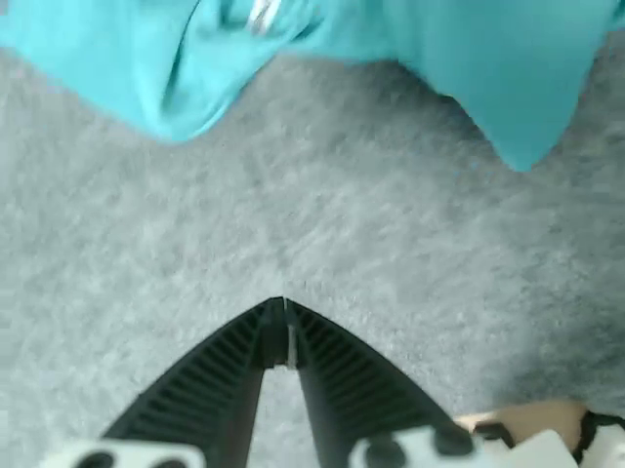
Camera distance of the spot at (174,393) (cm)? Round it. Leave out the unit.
9
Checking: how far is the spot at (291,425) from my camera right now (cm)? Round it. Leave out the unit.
24
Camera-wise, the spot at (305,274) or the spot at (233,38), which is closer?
spot at (233,38)
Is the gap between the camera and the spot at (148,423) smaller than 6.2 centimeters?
no
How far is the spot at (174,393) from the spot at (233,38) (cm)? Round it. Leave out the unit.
16
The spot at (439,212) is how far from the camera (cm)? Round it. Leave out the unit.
21
